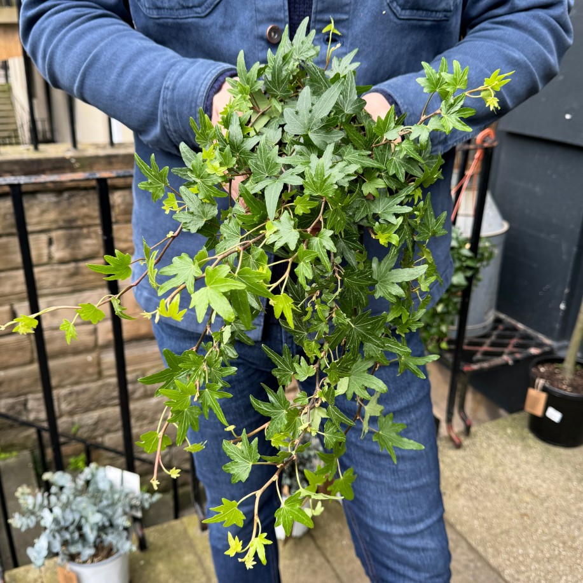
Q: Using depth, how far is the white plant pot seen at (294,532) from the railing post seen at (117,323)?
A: 0.68 metres
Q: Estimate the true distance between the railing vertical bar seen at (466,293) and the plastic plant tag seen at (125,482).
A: 1.04 metres
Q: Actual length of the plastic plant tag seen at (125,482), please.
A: 0.14 metres
